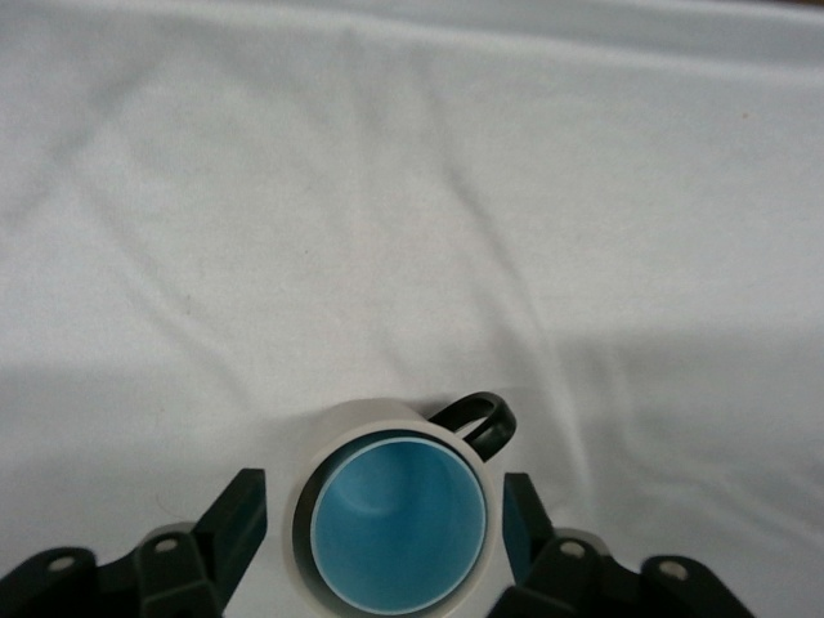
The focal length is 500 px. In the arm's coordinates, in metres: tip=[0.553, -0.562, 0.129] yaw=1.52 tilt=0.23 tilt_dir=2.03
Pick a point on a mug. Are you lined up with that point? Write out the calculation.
Mug: pixel (393, 518)
Spot straight below the gripper: (353, 426)
Offset right in the image: about 0.021 m
Offset up in the image: about -0.050 m
Image right, in the arm's axes = (cos(yaw), sin(yaw)) = (cos(1.52), sin(1.52)) = (0.051, 0.999)
Image up, in the arm's axes = (-sin(yaw), cos(yaw)) = (-0.999, 0.051)
Move = offset right * image right + offset up * image up = 0.021 * (0.051, 0.999) + (-0.050) * (-0.999, 0.051) = (0.051, 0.018) m
Goal = tip + move = (0.553, -0.562) + (0.051, 0.018) = (0.604, -0.544) m
Length of the move = sqrt(0.051^2 + 0.018^2) = 0.054 m
Lined up (within 0.02 m)? 0.054 >= 0.02, so no
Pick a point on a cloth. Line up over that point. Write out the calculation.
Cloth: pixel (278, 211)
Spot straight below the gripper: (353, 426)
Offset right in the image: about -0.041 m
Offset up in the image: about 0.125 m
Image right, in the arm's axes = (cos(yaw), sin(yaw)) = (cos(1.52), sin(1.52)) = (0.051, 0.999)
Image up, in the arm's axes = (-sin(yaw), cos(yaw)) = (-0.999, 0.051)
Move = offset right * image right + offset up * image up = -0.041 * (0.051, 0.999) + 0.125 * (-0.999, 0.051) = (-0.127, -0.035) m
Goal = tip + move = (0.553, -0.562) + (-0.127, -0.035) = (0.426, -0.597) m
Length of the move = sqrt((-0.127)^2 + (-0.035)^2) = 0.132 m
Already lined up (within 0.02 m)? 0.132 >= 0.02, so no
